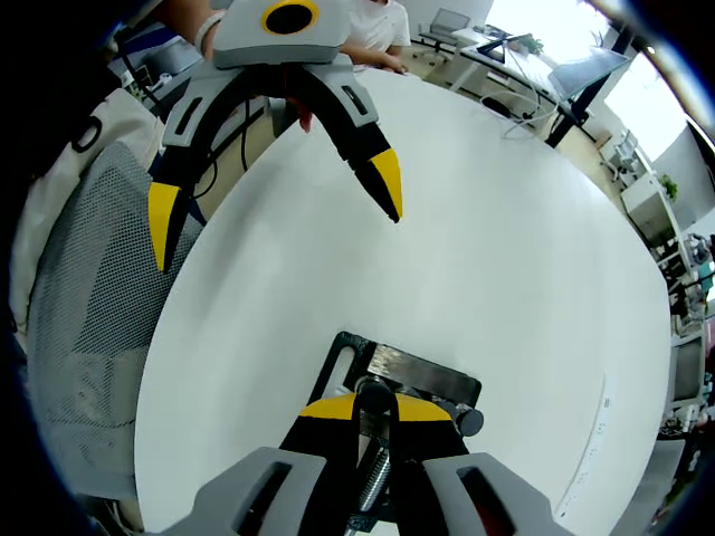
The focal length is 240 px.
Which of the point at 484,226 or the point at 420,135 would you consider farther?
the point at 420,135

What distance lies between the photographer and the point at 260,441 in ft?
0.515

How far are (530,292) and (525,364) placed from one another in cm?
8.3

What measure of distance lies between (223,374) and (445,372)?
0.606 feet

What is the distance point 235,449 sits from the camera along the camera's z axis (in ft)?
0.492

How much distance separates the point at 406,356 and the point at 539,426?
203 millimetres

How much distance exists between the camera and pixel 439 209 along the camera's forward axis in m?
0.245

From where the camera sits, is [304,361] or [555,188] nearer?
[304,361]

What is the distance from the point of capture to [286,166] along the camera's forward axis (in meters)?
0.244

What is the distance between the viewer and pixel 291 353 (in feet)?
0.607

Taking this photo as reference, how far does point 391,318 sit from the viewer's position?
203 mm

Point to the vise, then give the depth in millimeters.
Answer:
(430, 379), 148 millimeters

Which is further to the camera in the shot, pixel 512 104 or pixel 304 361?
pixel 512 104

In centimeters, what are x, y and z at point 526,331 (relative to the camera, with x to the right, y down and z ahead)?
(17.0, 5.1, 21.2)

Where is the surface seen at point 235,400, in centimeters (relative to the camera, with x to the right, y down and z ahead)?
(-11.8, 10.3, 16.6)

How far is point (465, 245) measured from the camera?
0.768ft

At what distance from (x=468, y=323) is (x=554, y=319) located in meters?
0.131

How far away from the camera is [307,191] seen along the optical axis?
235 millimetres

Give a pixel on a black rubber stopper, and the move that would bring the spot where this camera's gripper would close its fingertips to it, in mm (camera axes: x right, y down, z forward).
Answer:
(374,393), offset (-1, -2, -6)
